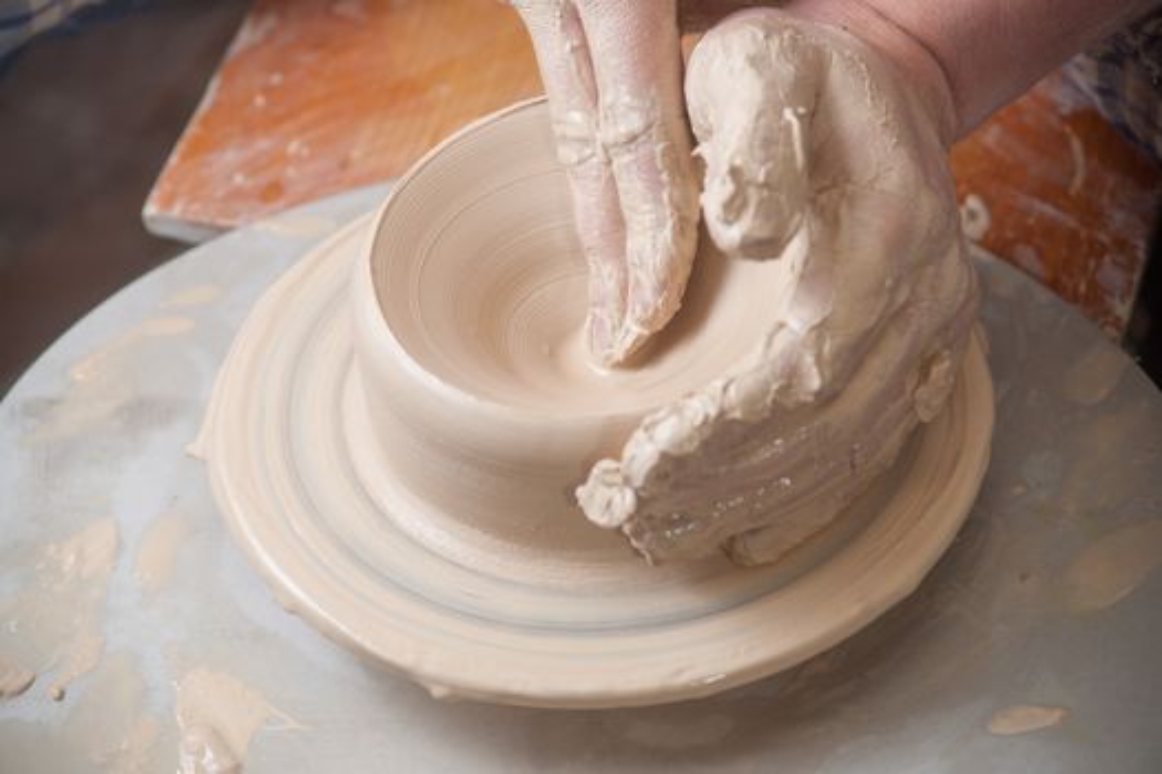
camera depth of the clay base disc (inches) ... 23.0
